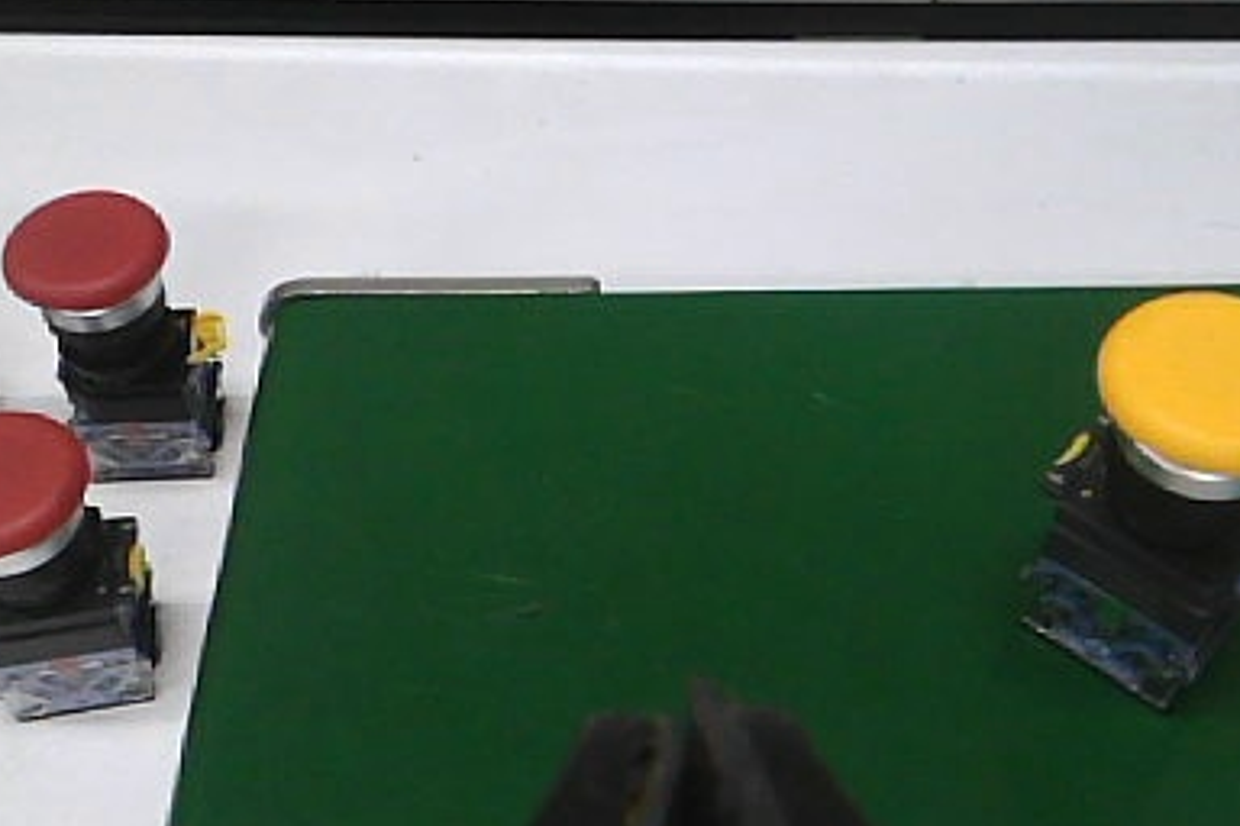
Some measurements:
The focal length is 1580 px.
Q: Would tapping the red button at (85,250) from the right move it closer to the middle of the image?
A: No
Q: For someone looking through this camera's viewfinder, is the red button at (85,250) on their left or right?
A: Left
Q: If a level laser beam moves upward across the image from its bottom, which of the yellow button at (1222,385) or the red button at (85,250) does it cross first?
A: The yellow button
